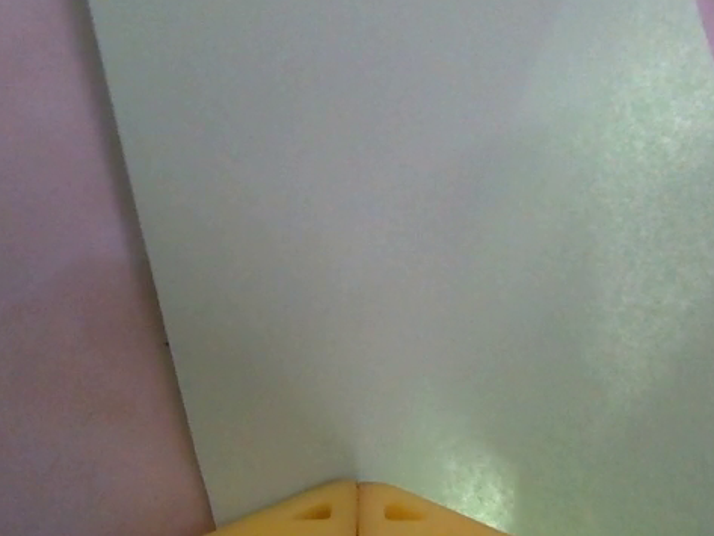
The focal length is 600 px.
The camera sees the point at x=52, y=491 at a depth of 6.2 centimeters.
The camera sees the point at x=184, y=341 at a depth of 6.7 centimeters.
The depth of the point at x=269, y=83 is 6.5 centimeters.
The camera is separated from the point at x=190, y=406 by 7.0 centimeters.
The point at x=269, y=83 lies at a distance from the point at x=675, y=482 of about 11.4 centimeters.
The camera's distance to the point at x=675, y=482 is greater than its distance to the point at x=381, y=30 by 4.8 centimeters.
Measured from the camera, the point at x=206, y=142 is 6.3 centimeters away.
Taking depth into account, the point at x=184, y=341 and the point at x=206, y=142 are 2.2 centimeters apart.
